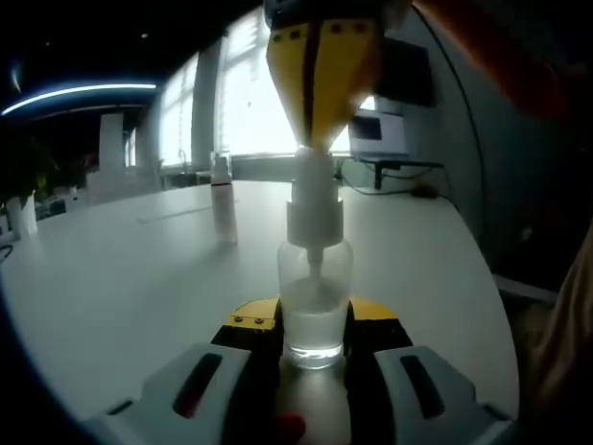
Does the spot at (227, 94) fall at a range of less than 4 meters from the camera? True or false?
True
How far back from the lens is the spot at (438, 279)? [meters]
Looks like 0.156 meters.
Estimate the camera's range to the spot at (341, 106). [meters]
Approximately 0.058 meters.
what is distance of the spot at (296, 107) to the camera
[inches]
Around 2.6 inches.
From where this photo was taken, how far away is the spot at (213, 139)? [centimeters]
I'd estimate 202.7 centimeters.
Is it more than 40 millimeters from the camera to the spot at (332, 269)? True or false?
True
